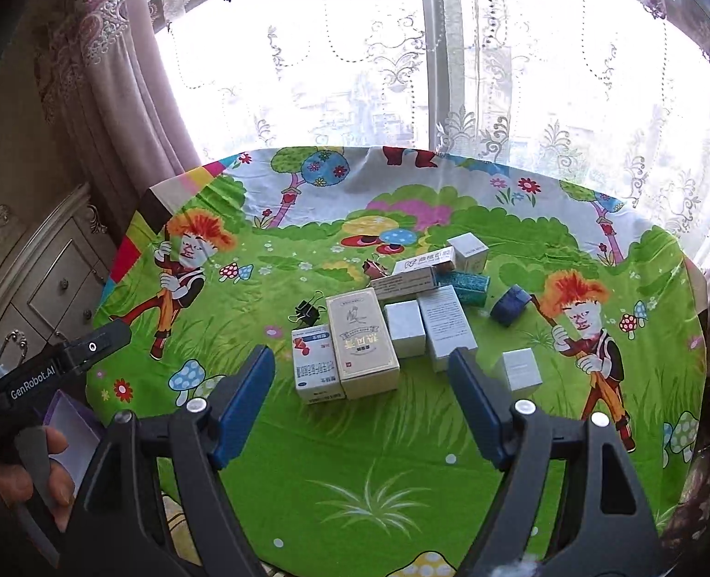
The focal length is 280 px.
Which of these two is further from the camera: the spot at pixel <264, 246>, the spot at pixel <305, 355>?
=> the spot at pixel <264, 246>
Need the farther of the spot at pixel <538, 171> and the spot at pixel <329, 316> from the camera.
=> the spot at pixel <538, 171>
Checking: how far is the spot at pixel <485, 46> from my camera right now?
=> 319 millimeters
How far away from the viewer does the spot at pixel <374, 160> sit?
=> 495 millimeters
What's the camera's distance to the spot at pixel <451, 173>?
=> 456 millimeters
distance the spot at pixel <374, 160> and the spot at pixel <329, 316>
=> 350 millimeters
